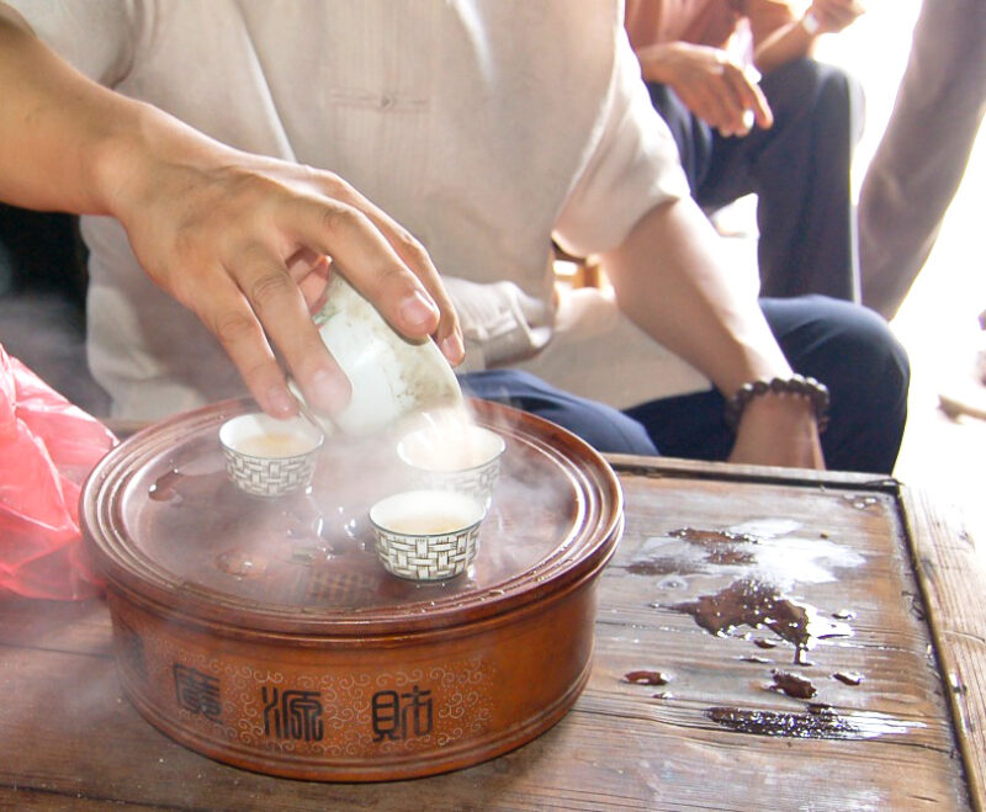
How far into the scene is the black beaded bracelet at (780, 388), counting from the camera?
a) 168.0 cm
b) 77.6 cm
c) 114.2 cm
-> c
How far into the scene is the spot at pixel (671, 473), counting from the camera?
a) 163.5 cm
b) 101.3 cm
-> b
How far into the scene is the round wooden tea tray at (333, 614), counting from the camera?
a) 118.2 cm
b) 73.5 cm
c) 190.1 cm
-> b
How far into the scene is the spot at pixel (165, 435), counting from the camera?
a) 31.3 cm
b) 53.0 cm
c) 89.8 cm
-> c
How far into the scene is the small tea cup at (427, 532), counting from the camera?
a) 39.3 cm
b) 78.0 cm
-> b
